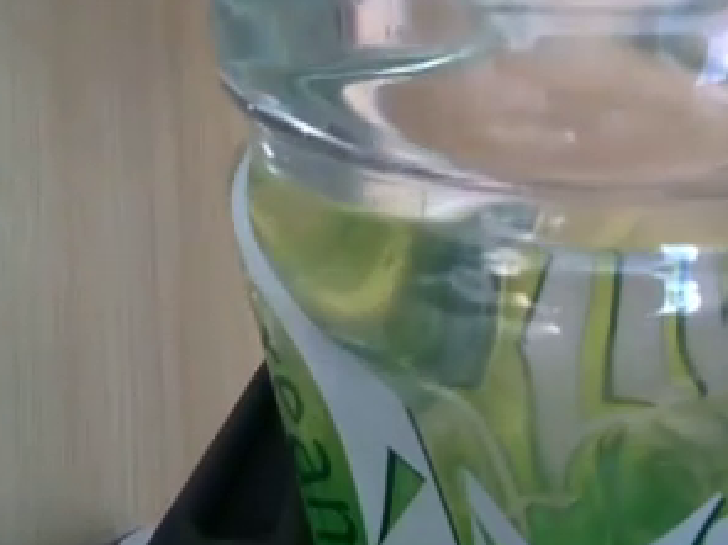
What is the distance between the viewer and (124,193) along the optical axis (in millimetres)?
248

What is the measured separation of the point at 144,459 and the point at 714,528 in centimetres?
19.8

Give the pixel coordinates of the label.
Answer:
(593, 531)

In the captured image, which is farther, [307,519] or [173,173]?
[173,173]

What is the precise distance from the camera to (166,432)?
9.97 inches

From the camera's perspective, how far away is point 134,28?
0.265 m

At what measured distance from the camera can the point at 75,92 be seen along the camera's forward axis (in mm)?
232

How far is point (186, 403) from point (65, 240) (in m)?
0.070

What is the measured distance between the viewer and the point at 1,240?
0.200 meters

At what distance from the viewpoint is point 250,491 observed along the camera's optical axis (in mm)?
87

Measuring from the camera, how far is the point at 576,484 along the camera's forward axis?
0.231 feet

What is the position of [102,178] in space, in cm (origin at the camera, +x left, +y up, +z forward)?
(7.1, 2.5, 23.9)

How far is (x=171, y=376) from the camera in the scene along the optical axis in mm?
260

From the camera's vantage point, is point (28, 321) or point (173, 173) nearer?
point (28, 321)

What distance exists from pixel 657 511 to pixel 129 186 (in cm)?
21.0

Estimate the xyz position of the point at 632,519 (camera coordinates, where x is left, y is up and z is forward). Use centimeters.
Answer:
(-2.4, -2.2, 6.9)

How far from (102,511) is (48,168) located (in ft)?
0.292
